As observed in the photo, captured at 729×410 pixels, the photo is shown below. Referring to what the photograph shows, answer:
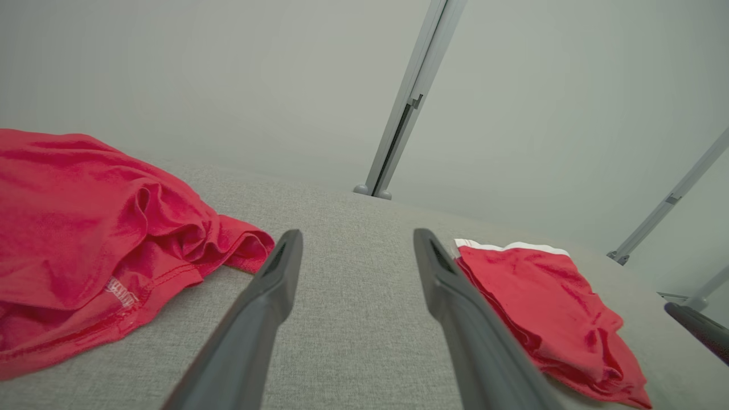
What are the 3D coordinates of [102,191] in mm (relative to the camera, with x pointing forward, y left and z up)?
(224, 217, 21)

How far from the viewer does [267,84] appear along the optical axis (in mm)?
594

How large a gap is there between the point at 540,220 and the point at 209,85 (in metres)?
1.014

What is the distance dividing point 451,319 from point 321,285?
17.4 cm

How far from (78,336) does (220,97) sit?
1.888 ft

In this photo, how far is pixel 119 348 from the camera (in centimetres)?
15.0

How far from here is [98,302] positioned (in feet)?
0.500

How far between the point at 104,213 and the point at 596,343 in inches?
15.37

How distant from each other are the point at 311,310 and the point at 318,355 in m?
0.036

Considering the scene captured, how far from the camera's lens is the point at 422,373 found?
7.69 inches

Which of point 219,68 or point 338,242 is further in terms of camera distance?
point 219,68

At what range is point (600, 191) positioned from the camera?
0.890m

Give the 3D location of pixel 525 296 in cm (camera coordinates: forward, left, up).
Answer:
(24.4, -14.1, -7.0)

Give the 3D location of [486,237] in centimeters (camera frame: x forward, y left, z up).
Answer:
(42.9, -18.6, -3.2)

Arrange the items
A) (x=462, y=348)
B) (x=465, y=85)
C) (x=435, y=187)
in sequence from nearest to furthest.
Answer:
(x=462, y=348) < (x=465, y=85) < (x=435, y=187)

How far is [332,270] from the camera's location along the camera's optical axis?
251mm

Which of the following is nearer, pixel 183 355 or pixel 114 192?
pixel 183 355

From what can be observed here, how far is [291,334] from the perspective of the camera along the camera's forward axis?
0.189 m

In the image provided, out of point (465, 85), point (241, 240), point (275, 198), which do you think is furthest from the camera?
point (465, 85)

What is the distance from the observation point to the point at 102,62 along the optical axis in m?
0.525

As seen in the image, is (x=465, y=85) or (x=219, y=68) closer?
(x=219, y=68)

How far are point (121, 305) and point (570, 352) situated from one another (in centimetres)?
30.4

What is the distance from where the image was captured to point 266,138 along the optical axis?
0.657m
